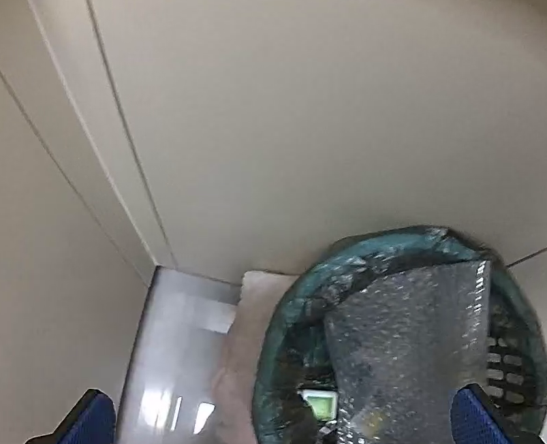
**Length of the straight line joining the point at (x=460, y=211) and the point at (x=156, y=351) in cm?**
The distance is about 64 cm.

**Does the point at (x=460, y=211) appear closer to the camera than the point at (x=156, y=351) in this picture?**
yes

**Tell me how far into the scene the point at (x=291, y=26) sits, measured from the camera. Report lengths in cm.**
I'd estimate 19 cm.

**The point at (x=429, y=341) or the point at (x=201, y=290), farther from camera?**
Probably the point at (x=201, y=290).

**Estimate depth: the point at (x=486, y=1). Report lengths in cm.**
The depth is 14 cm.

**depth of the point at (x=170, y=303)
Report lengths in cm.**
The point at (x=170, y=303) sits about 80 cm away.

